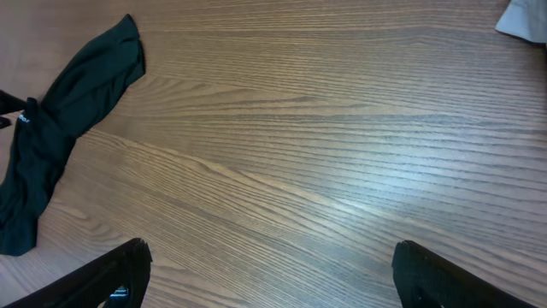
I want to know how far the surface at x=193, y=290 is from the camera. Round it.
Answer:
40 centimeters
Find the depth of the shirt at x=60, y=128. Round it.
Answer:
56 centimeters
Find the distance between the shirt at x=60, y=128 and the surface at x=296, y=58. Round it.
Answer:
50 centimeters
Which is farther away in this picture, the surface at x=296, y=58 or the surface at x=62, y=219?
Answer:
the surface at x=62, y=219
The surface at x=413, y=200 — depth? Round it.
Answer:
30 centimeters
